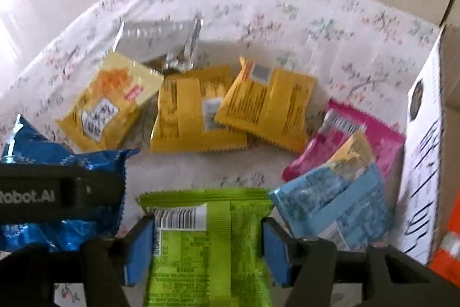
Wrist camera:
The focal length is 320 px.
If sunlight bounced off a mirror at the orange packet at pixel column 265, row 102 and landed on the blue snack packet at pixel column 28, row 147, which way in the frame would the reflected light travel, right or left?
Answer:
left
To stop the blue snack packet at pixel column 28, row 147 from being pushed sideways into the green snack packet at pixel column 207, row 261, which side of the blue snack packet at pixel column 28, row 147 should a stopper go on, left or right, as the camera sees it?
Answer:
right
